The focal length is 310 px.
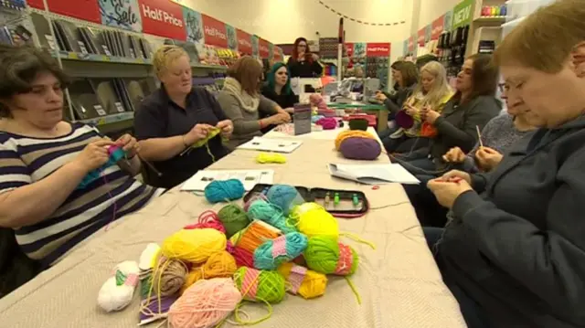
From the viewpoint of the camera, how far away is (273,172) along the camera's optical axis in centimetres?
134

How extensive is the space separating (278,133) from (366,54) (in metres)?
7.01

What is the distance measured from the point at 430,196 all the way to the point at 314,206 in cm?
121

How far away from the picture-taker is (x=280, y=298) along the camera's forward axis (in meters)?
0.59

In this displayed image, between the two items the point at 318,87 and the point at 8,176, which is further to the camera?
the point at 318,87

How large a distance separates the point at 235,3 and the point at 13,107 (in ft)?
28.2

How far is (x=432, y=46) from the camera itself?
17.7 ft

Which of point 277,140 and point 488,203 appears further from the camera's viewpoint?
point 277,140

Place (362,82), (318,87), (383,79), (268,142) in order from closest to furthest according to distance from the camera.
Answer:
(268,142)
(318,87)
(362,82)
(383,79)

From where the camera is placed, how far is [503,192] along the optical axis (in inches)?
28.0

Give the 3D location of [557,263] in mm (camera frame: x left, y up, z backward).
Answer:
(-453, -170, -533)

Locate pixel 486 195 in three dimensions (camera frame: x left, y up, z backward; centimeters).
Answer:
(-49, -8, -79)

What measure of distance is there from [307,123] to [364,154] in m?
0.80

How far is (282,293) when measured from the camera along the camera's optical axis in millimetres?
591

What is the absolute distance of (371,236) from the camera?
0.82m

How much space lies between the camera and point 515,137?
1.43m

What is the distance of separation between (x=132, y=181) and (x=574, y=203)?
135cm

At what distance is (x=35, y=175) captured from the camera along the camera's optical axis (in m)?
0.99

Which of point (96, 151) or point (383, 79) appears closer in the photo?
point (96, 151)

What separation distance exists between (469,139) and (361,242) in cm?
154

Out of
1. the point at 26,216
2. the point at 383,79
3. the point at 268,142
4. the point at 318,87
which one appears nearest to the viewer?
the point at 26,216

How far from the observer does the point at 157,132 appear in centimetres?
166

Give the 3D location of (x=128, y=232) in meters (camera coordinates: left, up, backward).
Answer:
(0.45, -0.19, -0.86)
